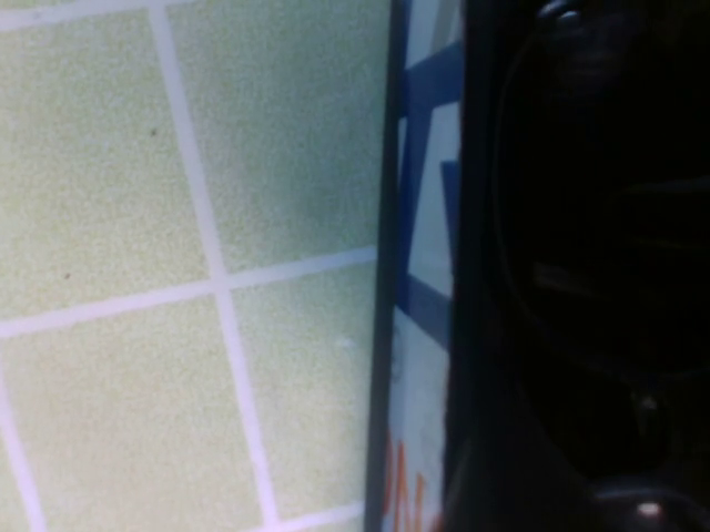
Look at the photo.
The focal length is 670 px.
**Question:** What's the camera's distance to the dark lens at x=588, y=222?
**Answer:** ~0.119 m

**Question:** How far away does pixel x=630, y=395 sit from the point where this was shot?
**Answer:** ~0.116 m

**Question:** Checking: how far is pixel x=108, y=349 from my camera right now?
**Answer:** ~0.119 m

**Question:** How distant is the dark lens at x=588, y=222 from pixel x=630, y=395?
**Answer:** ~0.031 m

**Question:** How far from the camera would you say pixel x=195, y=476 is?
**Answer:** ~0.125 m

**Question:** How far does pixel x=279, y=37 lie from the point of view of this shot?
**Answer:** ~0.115 m

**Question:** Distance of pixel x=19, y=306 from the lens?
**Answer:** ~0.116 m

